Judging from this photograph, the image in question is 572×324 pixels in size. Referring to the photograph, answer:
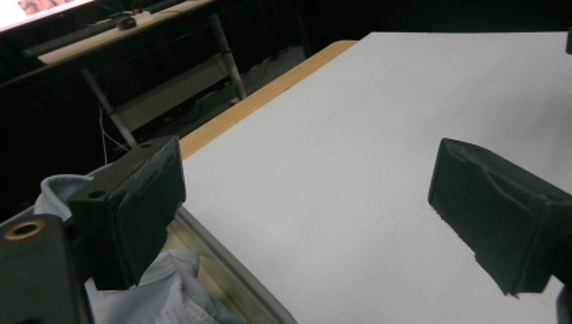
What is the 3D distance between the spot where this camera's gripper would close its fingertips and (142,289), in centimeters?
13.4

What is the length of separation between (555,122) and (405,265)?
0.788ft

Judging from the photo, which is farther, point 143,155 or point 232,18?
point 232,18

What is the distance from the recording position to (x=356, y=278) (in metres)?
0.23

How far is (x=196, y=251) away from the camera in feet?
0.71

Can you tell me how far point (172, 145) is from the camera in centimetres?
9.2

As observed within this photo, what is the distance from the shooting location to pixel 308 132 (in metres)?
0.40

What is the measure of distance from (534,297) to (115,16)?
1.63m

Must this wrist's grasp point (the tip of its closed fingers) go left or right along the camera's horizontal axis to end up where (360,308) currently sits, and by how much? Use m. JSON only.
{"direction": "right", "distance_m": 0.049}

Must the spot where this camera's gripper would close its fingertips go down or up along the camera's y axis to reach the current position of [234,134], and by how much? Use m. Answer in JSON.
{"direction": "up", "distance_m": 0.038}

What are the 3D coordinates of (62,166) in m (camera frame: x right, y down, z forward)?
(-1.243, 0.024, 1.617)

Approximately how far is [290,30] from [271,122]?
7.819 feet

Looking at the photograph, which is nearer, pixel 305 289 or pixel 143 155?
pixel 143 155

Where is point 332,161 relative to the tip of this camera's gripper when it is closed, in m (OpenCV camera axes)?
(0.050, 0.003, 0.235)

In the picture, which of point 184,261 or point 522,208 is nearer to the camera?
point 522,208

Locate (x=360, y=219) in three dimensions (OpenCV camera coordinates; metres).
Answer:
(0.069, 0.052, 0.268)

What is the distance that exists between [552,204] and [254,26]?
2.46 meters

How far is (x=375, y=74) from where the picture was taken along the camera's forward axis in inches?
19.23

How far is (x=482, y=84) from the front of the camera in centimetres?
39.3

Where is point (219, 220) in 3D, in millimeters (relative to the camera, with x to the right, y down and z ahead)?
(-71, 62, 310)

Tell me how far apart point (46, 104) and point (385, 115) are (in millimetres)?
1742

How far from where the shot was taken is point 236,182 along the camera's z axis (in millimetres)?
353

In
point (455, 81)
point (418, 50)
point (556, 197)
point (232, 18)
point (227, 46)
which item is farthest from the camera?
point (232, 18)

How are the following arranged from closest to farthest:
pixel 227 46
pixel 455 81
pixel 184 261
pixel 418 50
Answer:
1. pixel 184 261
2. pixel 455 81
3. pixel 418 50
4. pixel 227 46

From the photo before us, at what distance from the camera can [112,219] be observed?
0.06 meters

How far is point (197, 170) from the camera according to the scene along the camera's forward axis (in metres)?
0.39

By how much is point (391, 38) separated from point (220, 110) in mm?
1613
